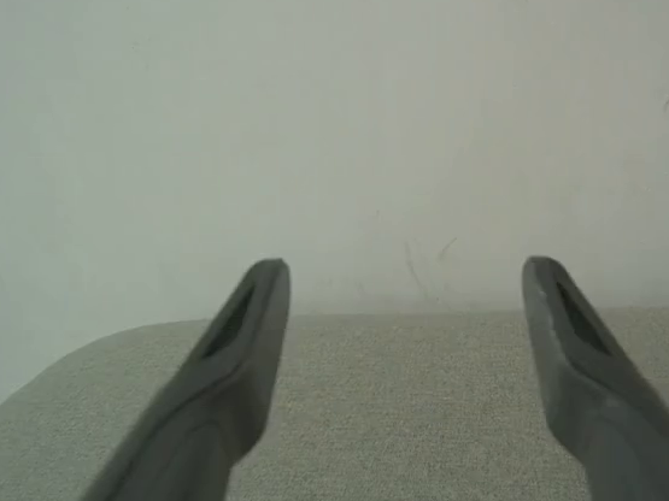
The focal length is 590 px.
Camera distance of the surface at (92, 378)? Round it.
19 inches
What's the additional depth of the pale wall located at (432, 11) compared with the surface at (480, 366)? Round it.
4 inches
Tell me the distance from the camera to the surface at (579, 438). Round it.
3 inches
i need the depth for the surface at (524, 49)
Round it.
18 inches
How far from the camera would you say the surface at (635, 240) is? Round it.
20 inches
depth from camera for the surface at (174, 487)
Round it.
3 inches
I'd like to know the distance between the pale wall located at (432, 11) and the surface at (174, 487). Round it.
18 inches
